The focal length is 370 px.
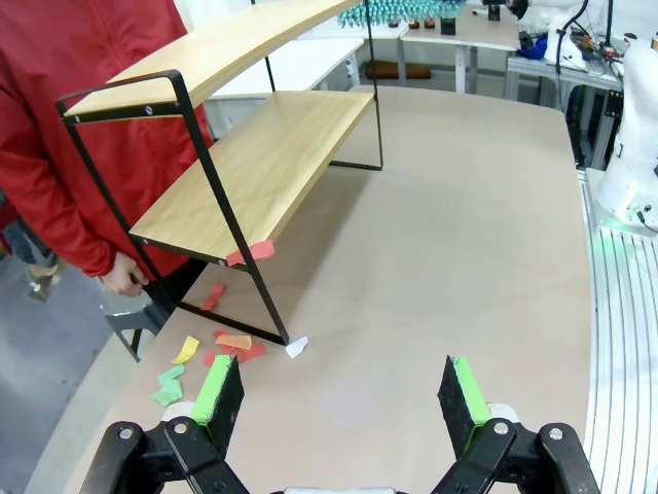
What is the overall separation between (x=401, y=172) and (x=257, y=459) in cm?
55.3

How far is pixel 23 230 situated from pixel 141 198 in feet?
5.557

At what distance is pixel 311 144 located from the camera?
506 millimetres

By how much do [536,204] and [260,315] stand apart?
19.74 inches

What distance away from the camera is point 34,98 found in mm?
423

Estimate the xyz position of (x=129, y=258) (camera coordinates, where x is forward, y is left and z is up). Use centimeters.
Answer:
(69.4, 42.3, -1.1)

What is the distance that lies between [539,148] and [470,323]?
48.2cm

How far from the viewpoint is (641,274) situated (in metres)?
0.610

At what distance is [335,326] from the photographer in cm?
49.2

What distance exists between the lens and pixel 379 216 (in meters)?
0.624

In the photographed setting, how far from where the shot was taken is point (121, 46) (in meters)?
0.495

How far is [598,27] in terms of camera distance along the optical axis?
171.0 centimetres

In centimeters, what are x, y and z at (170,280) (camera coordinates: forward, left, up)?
(82.4, 38.6, -6.3)

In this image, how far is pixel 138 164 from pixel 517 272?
65.9 centimetres

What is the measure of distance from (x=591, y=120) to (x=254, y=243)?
278.9cm

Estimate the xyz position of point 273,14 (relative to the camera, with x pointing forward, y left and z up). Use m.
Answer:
(0.399, 0.075, 0.299)

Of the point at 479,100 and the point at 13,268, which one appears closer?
the point at 479,100

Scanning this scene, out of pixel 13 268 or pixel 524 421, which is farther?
pixel 13 268

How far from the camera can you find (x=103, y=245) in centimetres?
64.2

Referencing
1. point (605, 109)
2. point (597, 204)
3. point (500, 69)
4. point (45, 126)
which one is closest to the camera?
point (45, 126)

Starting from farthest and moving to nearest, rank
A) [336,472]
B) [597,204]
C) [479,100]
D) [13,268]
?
[13,268] → [479,100] → [597,204] → [336,472]

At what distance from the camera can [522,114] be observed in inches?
31.93

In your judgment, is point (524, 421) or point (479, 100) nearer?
point (524, 421)
